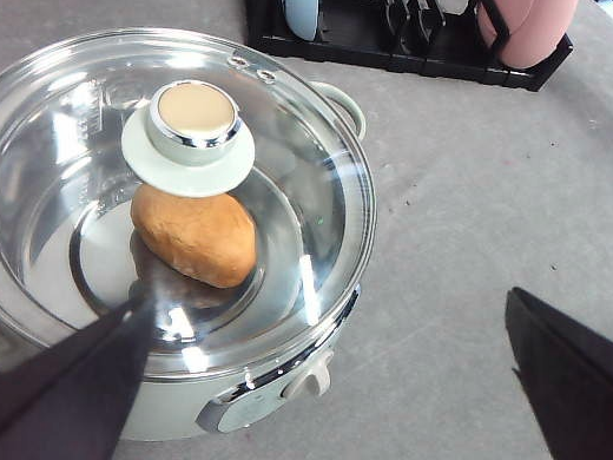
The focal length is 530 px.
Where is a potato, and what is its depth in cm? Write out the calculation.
Position in the image: (203, 236)
Edges: (137, 230), (254, 244)
Apparent span = √((254 − 137)² + (244 − 230)²) = 118 px
Actual span ≈ 7.7 cm
Depth = focal length × actual span / apparent span = 530 × 7.7 / 118 = 34.6 cm
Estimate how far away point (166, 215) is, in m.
0.336
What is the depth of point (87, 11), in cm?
57.9
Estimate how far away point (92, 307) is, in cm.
35.6
